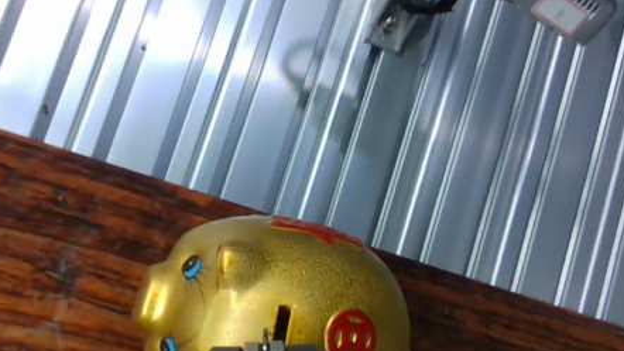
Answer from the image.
Q1. Is the surface at 338,0 in excess of 0.2 m from the lens? Yes or no?
A1. yes

Q2. camera to the surface at 61,21 distance pls
[meters]
A2. 0.408 m

Q3. Estimate, in the real 3D scene, the distance from the surface at 61,21 to the surface at 338,0. [meters]
A3. 0.193 m

Q4. In this picture, how far from the camera is the surface at 578,59? [meters]
A4. 0.524 m

Q5. Which of these two is further from the camera: the surface at 462,62, the surface at 19,346?
A5. the surface at 462,62

Q6. Estimate the camera's range to the surface at 281,152. [meters]
A6. 0.447 m

Q7. Compute the depth of the surface at 151,144 in camera coordinates. [meters]
A7. 0.421 m

